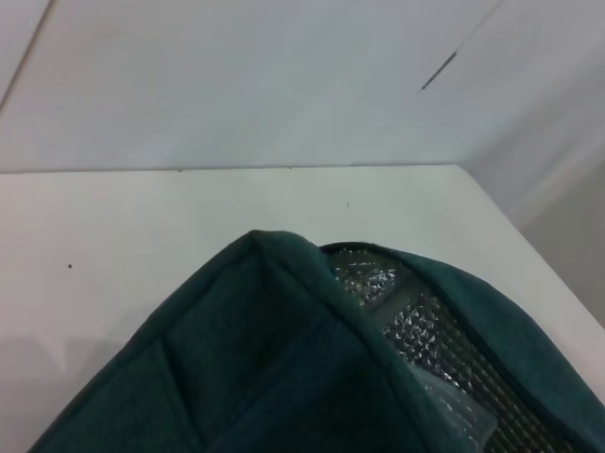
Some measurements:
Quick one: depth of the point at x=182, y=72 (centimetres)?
About 39.0 centimetres from the camera.
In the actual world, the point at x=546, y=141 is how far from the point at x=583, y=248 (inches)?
I'd say 27.1 inches.
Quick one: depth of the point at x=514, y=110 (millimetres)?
Approximately 827 millimetres.
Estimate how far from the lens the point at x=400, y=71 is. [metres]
0.557 metres, roughly.
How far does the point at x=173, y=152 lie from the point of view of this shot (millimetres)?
I'd estimate 456 millimetres.
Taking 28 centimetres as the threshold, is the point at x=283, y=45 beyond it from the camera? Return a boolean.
true
